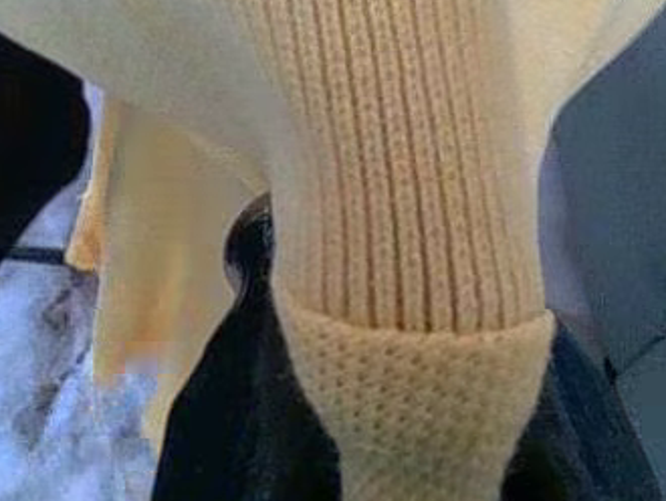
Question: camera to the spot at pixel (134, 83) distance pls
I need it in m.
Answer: 0.080

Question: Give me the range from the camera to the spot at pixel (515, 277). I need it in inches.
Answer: 2.3

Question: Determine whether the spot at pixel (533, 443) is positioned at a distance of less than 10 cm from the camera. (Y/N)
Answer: Y

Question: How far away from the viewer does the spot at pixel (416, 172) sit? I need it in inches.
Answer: 2.3

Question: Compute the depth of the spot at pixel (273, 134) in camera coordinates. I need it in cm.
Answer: 6.3

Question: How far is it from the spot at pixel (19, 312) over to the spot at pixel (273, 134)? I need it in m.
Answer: 0.932

